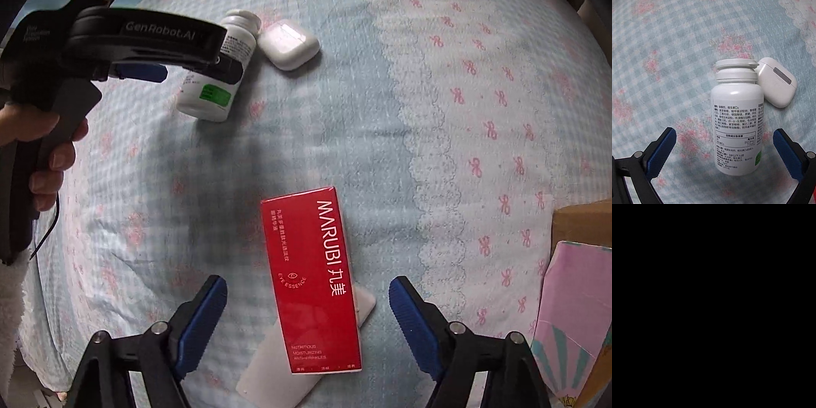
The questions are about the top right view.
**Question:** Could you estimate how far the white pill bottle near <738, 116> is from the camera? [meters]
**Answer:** 0.092 meters

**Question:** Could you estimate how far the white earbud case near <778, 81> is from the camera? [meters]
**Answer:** 0.124 meters

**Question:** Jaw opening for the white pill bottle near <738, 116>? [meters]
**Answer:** 0.044 meters

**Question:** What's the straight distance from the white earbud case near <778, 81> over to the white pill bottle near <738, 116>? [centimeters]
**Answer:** 6.5 centimeters

